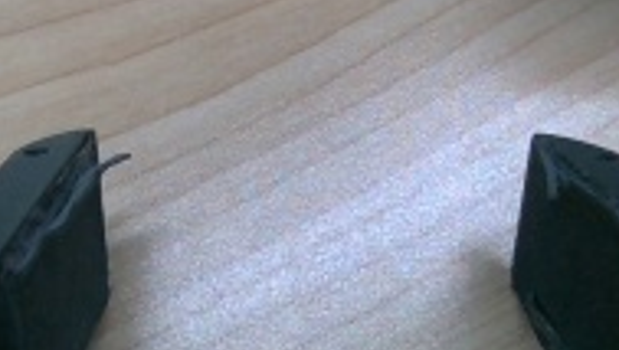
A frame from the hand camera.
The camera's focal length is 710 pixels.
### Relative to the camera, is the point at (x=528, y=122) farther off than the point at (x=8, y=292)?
Yes.

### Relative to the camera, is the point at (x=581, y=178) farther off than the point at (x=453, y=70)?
No.

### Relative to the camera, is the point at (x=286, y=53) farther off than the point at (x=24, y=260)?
Yes.

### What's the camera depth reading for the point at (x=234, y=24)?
12.8 cm.

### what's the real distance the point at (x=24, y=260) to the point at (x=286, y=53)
7.0 cm.

